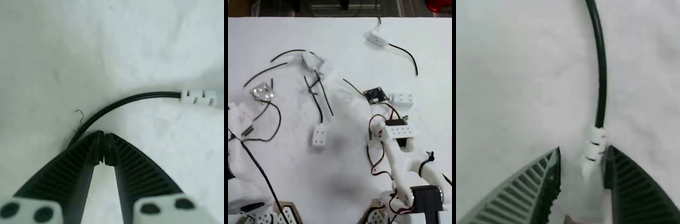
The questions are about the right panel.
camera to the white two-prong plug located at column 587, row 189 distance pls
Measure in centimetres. ~12 centimetres
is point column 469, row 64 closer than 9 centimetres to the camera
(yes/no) no
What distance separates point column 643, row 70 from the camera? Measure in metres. ~0.12 metres
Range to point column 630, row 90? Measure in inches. ~5 inches
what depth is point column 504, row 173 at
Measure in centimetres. ~16 centimetres
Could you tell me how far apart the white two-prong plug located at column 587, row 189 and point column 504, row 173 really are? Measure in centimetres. ~5 centimetres
